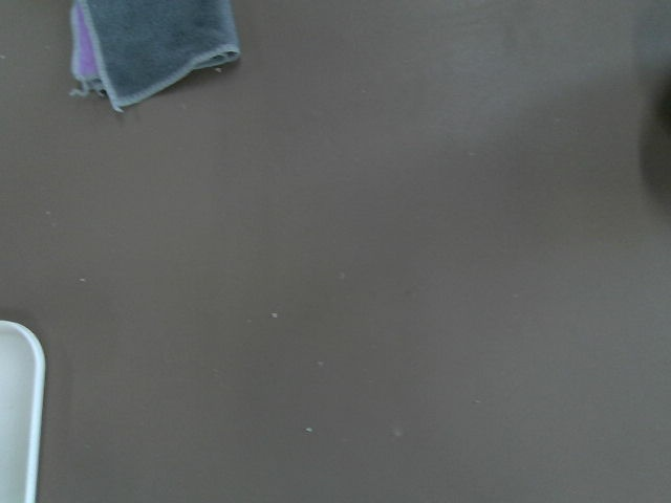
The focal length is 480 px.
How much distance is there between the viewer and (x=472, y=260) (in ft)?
1.055

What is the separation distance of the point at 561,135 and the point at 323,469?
0.896ft

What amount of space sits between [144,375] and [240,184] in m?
0.153

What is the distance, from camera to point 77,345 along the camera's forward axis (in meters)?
0.355

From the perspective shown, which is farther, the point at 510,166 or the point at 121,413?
the point at 121,413

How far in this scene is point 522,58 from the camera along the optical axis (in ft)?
1.082

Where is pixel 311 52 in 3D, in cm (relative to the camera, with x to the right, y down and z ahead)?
(-1.8, -14.2, 34.8)

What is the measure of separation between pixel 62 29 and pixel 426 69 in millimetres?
287

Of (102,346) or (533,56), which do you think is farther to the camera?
(102,346)

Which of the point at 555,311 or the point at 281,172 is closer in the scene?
the point at 555,311

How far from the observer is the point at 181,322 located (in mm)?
346

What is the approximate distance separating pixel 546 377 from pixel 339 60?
0.256 metres

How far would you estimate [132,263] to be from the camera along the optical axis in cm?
35.5

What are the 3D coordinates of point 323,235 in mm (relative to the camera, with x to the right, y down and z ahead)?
(-9, -10, 337)

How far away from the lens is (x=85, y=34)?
1.224ft

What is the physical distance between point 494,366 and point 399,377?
6.1cm

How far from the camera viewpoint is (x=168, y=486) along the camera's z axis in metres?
0.337

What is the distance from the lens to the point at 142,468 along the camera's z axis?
0.341m

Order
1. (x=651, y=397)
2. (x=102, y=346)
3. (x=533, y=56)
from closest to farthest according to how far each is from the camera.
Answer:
(x=651, y=397)
(x=533, y=56)
(x=102, y=346)

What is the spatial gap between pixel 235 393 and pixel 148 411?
65 millimetres

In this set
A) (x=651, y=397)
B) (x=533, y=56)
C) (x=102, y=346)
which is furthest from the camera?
(x=102, y=346)

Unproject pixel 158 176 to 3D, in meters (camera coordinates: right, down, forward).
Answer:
(-0.131, -0.054, 0.357)

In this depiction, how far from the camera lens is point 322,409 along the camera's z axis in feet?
1.073
